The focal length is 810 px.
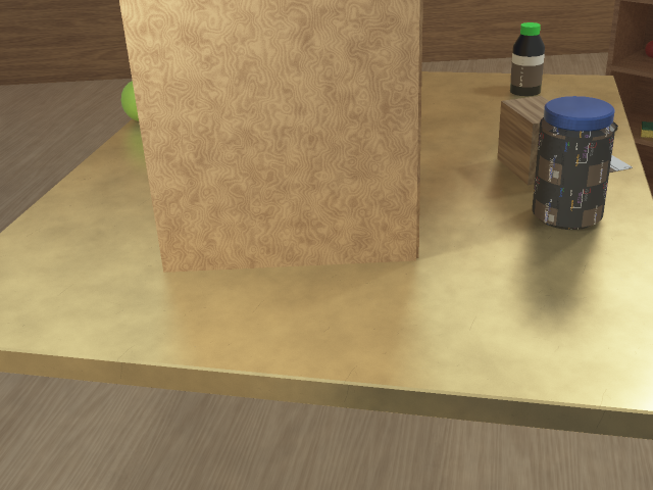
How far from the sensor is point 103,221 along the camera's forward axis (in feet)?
3.23

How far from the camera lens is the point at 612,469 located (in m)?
1.70

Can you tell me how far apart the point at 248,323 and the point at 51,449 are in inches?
48.52

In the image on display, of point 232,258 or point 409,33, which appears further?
point 232,258

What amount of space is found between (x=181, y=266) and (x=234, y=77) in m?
0.22

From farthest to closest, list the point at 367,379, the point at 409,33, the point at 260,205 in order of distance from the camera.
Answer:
1. the point at 260,205
2. the point at 409,33
3. the point at 367,379

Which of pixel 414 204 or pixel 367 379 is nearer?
pixel 367 379

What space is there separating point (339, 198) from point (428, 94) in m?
0.57

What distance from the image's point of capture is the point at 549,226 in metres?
0.93

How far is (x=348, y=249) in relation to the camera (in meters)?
0.86

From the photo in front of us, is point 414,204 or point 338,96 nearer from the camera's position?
point 338,96

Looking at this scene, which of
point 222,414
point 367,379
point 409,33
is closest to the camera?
point 367,379

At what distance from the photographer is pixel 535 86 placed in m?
1.31

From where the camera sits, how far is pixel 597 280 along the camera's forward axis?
0.82 metres

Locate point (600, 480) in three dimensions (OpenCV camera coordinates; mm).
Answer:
(565, 485, 1671)

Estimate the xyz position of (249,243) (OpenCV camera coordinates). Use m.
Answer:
(-0.081, -0.002, 0.856)

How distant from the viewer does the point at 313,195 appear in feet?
2.72

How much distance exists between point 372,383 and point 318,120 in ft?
0.86

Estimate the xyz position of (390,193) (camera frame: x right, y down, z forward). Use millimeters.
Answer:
(65, -53, 831)

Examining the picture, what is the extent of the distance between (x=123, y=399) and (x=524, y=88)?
121.5 centimetres

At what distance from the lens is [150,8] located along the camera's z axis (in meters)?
0.74

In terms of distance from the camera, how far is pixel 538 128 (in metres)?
0.99

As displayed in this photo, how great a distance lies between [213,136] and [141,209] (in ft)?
0.82
